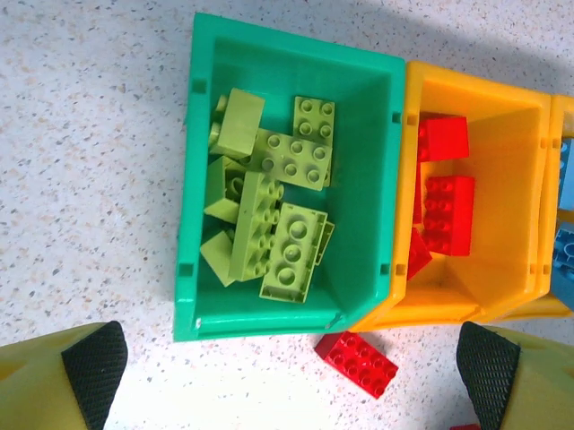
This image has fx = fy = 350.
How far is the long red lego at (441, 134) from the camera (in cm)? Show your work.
Physical span ≈ 3.2 cm
Opposite edges: (441, 118), (443, 160)
Span in pixels = √((443 - 441)² + (160 - 118)²) = 42 px
Distance = focal length · physical span / span in pixels = 350 · 3.2 / 42 = 26.7 cm
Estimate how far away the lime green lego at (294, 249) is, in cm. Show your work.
Physical span ≈ 6.4 cm
Opposite edges: (281, 300), (305, 208)
Span in pixels = √((305 - 281)² + (300 - 208)²) = 95 px
Distance = focal length · physical span / span in pixels = 350 · 6.4 / 95 = 23.6 cm
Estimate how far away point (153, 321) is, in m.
0.241
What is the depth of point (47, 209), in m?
0.218
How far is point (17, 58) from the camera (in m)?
0.209
